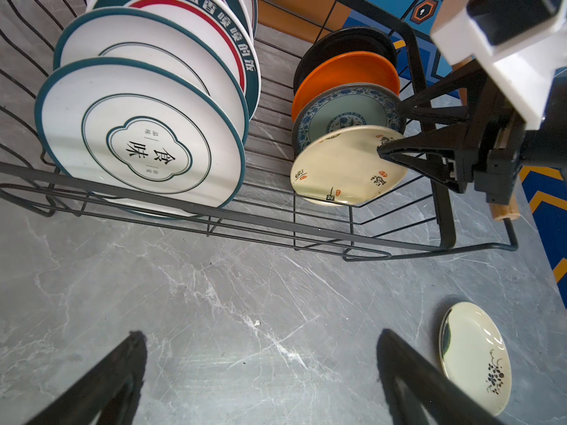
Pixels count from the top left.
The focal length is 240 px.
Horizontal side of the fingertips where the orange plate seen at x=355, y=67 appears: right
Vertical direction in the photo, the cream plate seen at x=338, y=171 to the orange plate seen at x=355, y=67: up.
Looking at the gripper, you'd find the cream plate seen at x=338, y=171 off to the right in this shot.
